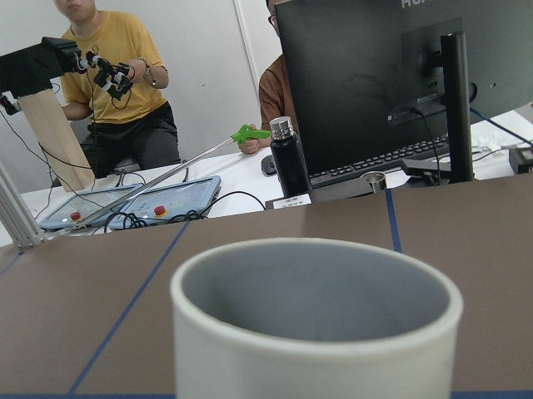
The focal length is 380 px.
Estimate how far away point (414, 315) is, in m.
0.132
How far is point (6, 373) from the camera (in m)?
0.521
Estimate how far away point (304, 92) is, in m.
0.686
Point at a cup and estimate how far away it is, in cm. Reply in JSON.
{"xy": [281, 317], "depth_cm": 15.3}
